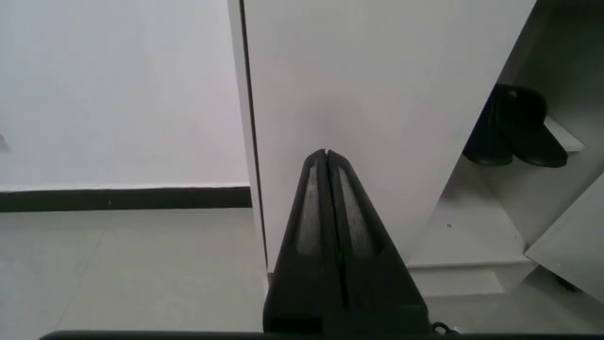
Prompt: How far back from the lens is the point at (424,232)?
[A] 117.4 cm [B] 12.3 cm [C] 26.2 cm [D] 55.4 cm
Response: D

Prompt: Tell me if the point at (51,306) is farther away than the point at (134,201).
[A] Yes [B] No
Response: B

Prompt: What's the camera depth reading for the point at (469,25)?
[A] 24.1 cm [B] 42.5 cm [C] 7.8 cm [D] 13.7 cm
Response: A

